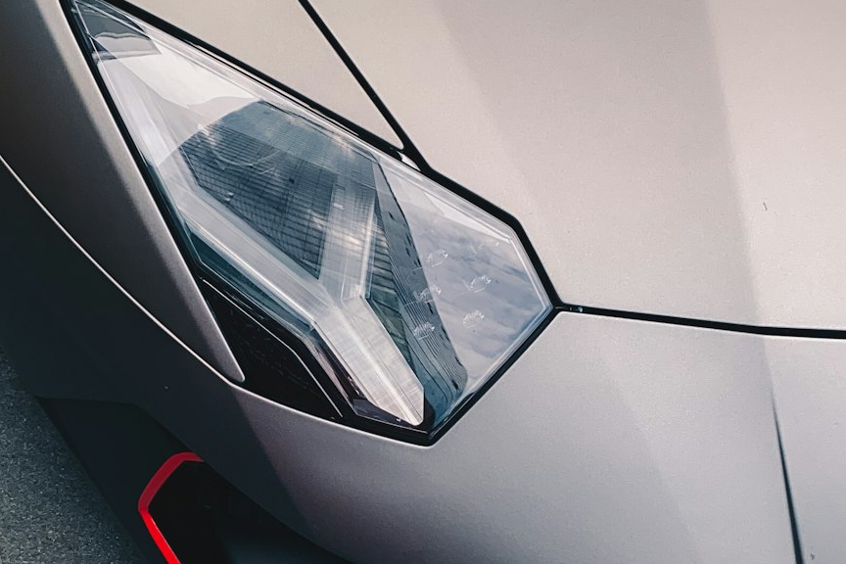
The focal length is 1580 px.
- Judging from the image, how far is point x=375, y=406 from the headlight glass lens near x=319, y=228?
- Going straight from point x=375, y=406 to the headlight glass lens near x=319, y=228 covers 0.19 m.
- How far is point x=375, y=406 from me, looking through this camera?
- Point x=375, y=406 appears at a camera distance of 1.54 m.
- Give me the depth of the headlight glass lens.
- The distance between the camera and the headlight glass lens comes out to 1.59 m.
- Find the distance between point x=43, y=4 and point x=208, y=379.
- Point x=208, y=379 lies at a distance from point x=43, y=4 of about 0.43 m.
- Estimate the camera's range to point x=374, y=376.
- Point x=374, y=376 is at a depth of 1.54 m.
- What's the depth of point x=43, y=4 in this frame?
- Measured from the camera, point x=43, y=4 is 1.64 m away.
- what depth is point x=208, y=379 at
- The estimated depth of point x=208, y=379 from the camera is 1.59 m.
